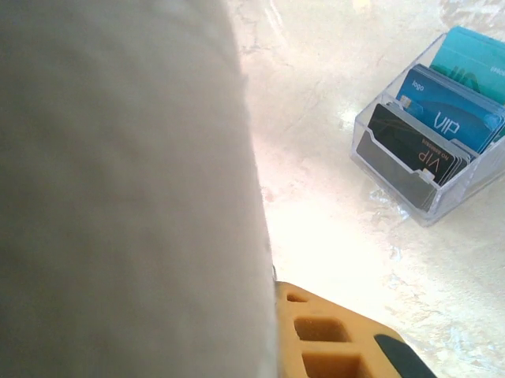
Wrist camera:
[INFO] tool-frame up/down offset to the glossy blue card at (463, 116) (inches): 0.6 up
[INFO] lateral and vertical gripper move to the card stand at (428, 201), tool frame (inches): 5.4 right and 1.9 down
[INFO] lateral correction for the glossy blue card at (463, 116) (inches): 6.2 right
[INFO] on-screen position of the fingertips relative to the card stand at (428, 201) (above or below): below
